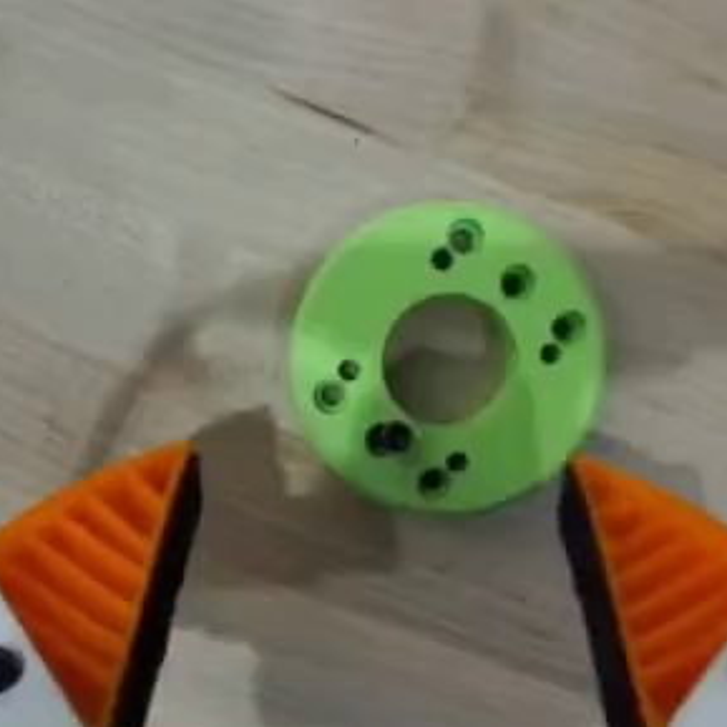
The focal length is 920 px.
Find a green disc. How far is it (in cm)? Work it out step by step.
Pixel: (449, 250)
Edges: (290, 357), (602, 357)
Span in the image = 602 - 290 = 312 px
Actual span ~ 8.6 cm
Depth = focal length * actual span / span in the image = 920 * 8.6 / 312 = 25.4 cm
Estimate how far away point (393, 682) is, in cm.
28.3
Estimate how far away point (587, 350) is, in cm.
25.5
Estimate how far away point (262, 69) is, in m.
0.264
